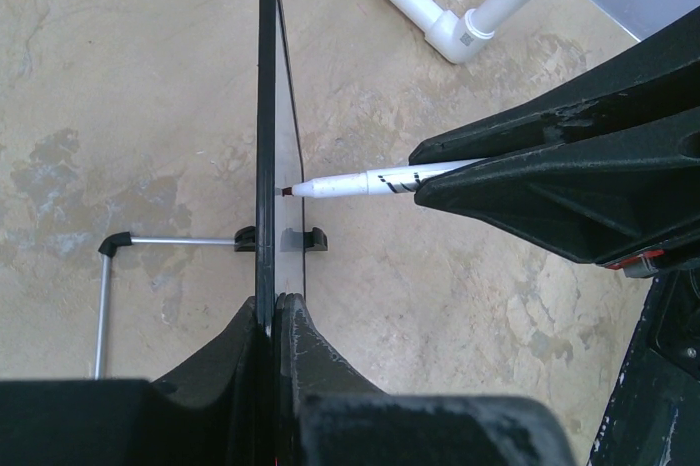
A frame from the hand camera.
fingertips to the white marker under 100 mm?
yep
